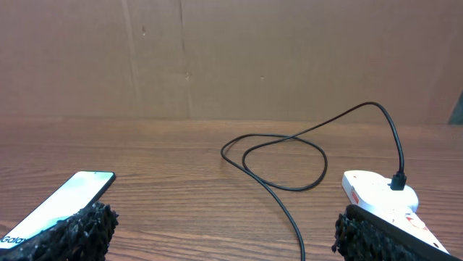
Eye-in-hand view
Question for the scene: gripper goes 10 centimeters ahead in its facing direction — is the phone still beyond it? yes
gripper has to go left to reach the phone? yes
